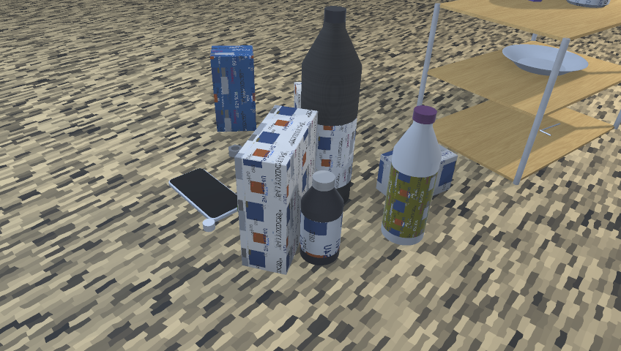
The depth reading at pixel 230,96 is 91.2 centimeters.
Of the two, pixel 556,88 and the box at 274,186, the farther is pixel 556,88.
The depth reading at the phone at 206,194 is 75.5 centimeters.
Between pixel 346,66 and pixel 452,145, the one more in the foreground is pixel 346,66.
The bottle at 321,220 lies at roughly 59.1 centimeters from the camera.
